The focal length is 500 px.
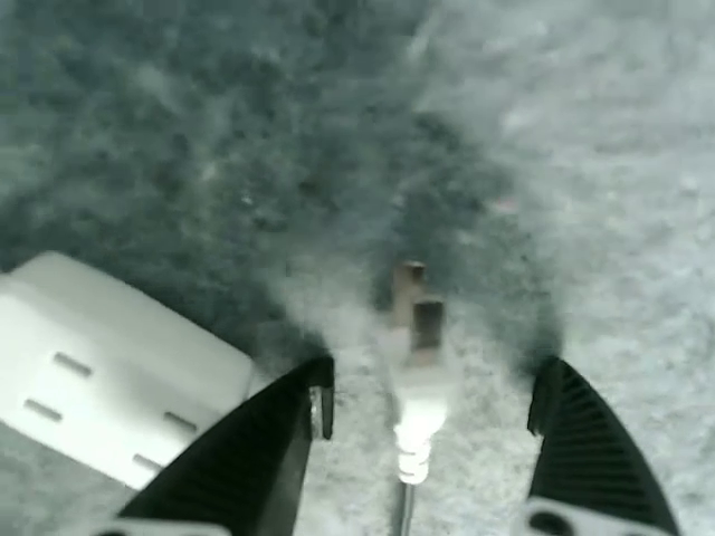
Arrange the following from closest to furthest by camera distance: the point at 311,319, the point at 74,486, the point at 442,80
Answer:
1. the point at 442,80
2. the point at 311,319
3. the point at 74,486

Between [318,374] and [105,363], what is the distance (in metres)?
0.045

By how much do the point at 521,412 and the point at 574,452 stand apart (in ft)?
0.119

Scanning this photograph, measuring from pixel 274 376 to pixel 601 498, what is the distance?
2.95 inches

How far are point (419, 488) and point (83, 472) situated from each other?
0.301 feet

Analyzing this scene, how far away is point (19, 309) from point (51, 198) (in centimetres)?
2.4

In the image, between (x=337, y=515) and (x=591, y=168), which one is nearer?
(x=591, y=168)

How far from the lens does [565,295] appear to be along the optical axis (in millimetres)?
112

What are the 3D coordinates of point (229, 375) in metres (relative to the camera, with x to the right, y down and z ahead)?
(-0.032, 0.025, 0.116)

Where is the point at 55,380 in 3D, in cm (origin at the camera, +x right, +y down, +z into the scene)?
(-6.7, 2.3, 10.7)

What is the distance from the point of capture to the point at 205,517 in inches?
3.11

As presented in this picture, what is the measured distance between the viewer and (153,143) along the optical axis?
99 mm

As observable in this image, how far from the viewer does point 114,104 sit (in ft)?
0.316

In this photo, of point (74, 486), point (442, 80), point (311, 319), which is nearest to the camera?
point (442, 80)

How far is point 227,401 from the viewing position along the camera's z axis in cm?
11.4

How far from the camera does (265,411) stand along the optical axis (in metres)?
0.101

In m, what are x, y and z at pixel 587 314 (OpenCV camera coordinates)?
(0.049, 0.010, 0.114)

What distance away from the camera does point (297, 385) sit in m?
0.109

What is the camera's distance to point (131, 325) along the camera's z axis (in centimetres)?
11.0

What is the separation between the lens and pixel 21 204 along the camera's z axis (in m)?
0.105

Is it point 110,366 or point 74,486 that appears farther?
point 74,486

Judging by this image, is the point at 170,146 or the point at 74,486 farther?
the point at 74,486
